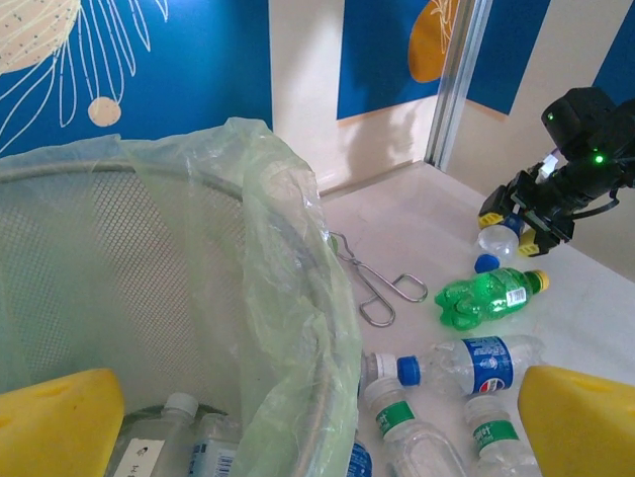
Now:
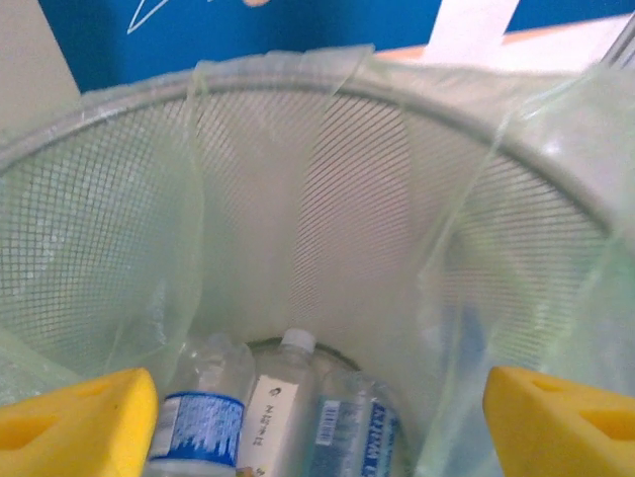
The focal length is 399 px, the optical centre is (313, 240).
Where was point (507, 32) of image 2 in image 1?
[338, 118]
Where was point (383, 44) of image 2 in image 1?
hidden
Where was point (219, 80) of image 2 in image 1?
[0, 173]
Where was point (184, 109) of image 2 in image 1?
out of view
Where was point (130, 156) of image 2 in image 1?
out of view
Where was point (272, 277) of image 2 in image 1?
[112, 337]
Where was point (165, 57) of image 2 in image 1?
hidden
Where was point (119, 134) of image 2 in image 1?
out of view
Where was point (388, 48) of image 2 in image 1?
hidden
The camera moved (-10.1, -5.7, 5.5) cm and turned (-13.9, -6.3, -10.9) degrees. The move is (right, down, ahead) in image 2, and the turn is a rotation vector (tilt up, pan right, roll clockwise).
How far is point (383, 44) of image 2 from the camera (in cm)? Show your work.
Same point in image 1: hidden, so can't triangulate
Estimated depth: about 48.6 cm
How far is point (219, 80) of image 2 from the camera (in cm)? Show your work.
Same point in image 1: (0, 173)
Lens distortion: small
Corrected for the turn = (0, 173) rotated by (13.9, 6.3, 10.9) degrees = (69, 20)
Shift in x = 69 - 219 = -150 px
Pixels from centre = 69 - 313 = -244 px
Depth = (focal length * move right - pixels from centre * move ahead) / shift = (399 * (-10.1) - (-244) * 5.5) / (-150) = (-4029.9 - (-1342)) / (-150) = -2687.9 / (-150) = 17.9 cm
